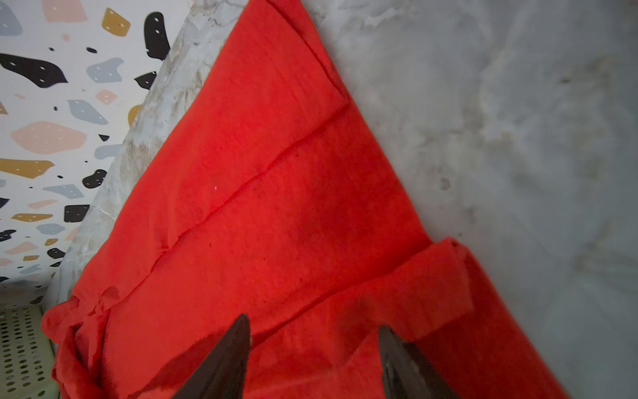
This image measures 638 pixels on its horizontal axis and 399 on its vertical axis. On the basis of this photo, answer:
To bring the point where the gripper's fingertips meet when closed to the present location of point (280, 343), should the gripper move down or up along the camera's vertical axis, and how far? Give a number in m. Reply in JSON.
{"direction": "down", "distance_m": 0.026}

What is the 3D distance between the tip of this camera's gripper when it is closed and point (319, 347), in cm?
2.7

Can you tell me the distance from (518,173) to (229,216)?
0.160 meters

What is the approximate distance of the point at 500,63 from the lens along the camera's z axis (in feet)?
0.276

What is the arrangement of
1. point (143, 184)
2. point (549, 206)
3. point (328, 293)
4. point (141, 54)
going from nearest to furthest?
point (549, 206) → point (328, 293) → point (143, 184) → point (141, 54)

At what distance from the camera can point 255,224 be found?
0.148 m

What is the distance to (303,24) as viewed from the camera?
0.415 feet

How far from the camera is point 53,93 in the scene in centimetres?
24.2

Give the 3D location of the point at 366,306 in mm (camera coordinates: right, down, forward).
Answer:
(23, 46, 100)

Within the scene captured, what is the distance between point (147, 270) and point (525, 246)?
0.283 m

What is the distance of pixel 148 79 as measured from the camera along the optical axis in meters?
0.270

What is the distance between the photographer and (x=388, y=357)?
81 millimetres

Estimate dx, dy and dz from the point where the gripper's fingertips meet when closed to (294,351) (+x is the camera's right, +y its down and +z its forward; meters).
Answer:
(-0.010, 0.027, 0.026)

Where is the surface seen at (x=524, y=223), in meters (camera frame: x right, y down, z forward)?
(0.074, 0.009, 0.079)

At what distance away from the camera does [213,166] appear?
0.536 ft

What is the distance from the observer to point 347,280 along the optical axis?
0.369 feet

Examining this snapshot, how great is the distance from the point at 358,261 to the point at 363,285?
11mm

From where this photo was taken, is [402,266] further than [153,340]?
No

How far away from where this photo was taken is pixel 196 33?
204mm

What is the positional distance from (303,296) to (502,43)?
0.449 ft

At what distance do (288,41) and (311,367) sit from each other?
166 millimetres

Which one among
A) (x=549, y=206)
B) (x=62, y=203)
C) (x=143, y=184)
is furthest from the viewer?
(x=62, y=203)

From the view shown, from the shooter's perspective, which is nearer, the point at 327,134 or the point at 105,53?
the point at 327,134

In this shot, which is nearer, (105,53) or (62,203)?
(105,53)

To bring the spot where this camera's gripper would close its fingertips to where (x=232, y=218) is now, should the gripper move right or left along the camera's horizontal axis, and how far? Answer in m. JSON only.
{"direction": "left", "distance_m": 0.058}

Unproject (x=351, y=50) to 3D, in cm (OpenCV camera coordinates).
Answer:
(2.0, -7.3, 11.8)

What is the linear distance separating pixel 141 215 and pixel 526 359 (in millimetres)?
282
